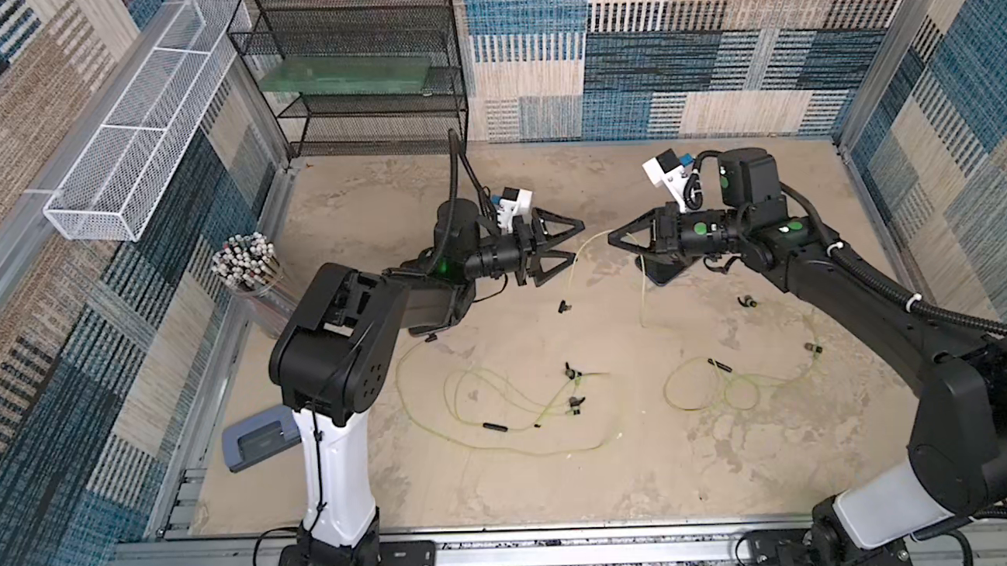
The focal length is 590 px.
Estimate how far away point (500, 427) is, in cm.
86.4
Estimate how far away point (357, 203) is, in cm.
115.2
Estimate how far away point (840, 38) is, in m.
1.089
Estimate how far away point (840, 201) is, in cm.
114.4
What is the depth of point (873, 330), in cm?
53.4
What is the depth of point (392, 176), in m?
1.189
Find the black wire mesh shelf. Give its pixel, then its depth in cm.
(368, 62), 109.1 cm
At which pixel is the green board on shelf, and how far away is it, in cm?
(303, 74), 99.6 cm
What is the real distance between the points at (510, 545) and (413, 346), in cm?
32.6
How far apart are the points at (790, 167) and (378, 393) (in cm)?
94.5
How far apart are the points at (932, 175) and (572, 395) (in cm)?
71.7
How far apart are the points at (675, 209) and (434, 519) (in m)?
0.527
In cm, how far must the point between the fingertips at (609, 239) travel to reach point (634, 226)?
4.2
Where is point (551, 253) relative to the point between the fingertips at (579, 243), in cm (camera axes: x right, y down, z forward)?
-4.2, 1.8, 3.3
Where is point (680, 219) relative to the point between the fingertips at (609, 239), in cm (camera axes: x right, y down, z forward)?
8.4, -3.0, -5.3
